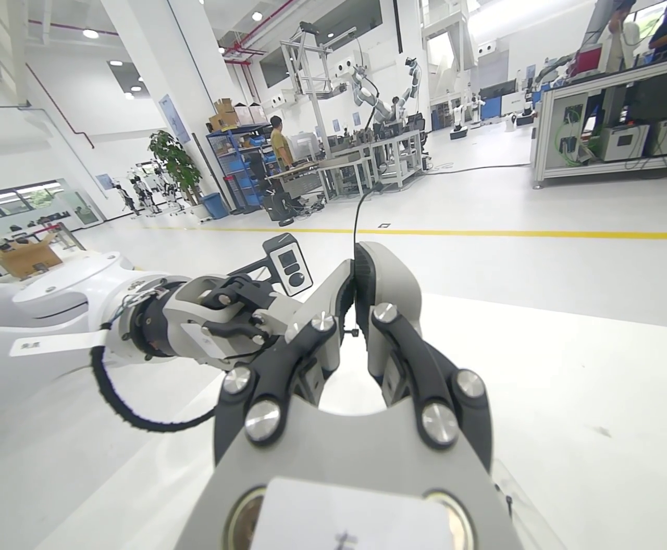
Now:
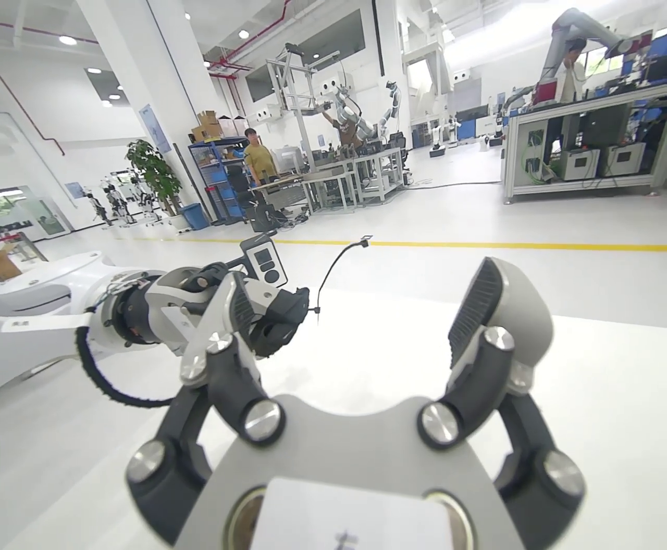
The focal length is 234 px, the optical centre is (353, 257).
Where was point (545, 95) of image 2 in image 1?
[587, 64]
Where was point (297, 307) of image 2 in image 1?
moved
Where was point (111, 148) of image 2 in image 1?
[135, 139]
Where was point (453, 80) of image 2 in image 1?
[477, 54]
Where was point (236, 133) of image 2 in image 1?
[252, 120]
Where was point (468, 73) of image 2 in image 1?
[494, 44]
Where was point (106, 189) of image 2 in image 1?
[132, 180]
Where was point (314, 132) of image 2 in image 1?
[329, 116]
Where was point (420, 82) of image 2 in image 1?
[441, 57]
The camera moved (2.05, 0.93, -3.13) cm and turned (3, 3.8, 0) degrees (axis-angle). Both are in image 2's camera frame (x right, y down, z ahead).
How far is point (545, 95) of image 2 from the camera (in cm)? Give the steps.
In image 1: (587, 64)
Lens distortion: small
Corrected for the turn = (587, 64) rotated by (-3, -3.8, 0) degrees = (550, 94)
Disparity in x = 550 - 545 = 5 px, too small to triangulate
Depth by eye ≈ 238.4 cm
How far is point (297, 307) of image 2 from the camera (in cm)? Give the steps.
In image 1: it moved, so can't triangulate
Depth by eye ≈ 17.0 cm
